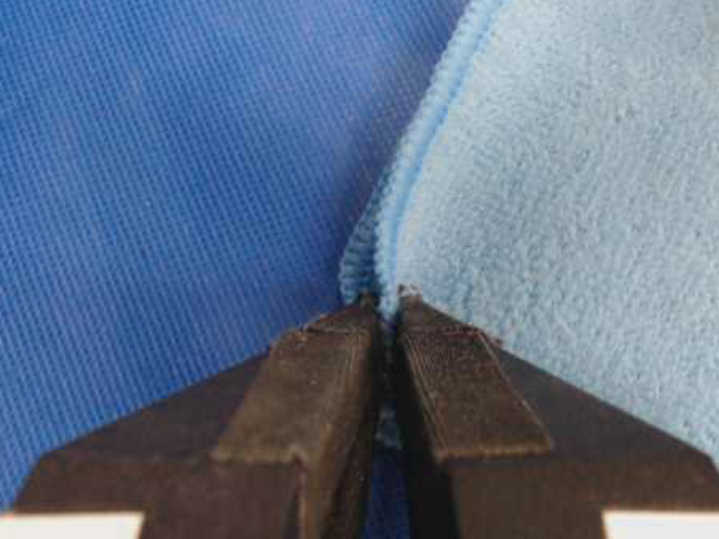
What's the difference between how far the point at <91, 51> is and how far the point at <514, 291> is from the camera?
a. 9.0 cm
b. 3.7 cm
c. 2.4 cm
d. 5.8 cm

c

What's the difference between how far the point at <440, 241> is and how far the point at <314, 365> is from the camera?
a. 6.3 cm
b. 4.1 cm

b

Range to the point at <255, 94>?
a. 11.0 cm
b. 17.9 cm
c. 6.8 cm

b

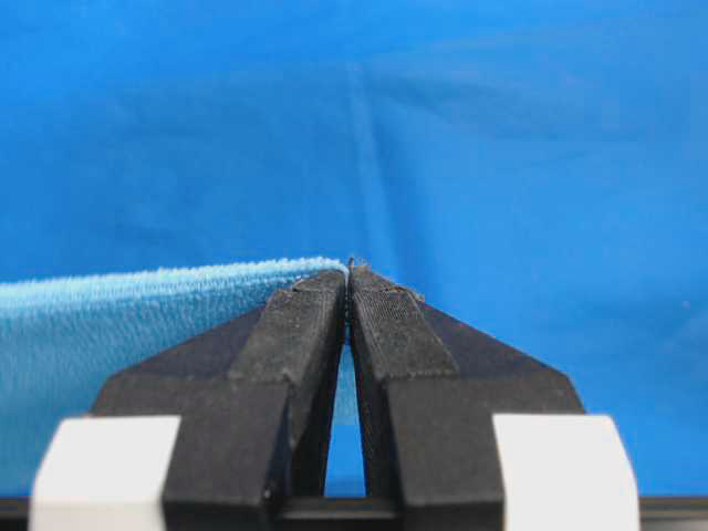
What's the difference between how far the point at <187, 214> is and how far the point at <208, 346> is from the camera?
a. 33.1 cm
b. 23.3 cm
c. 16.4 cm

b

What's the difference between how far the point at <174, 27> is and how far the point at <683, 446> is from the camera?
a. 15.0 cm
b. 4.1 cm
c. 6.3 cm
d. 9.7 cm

d

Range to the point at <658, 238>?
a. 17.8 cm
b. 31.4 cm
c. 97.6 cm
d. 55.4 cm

b

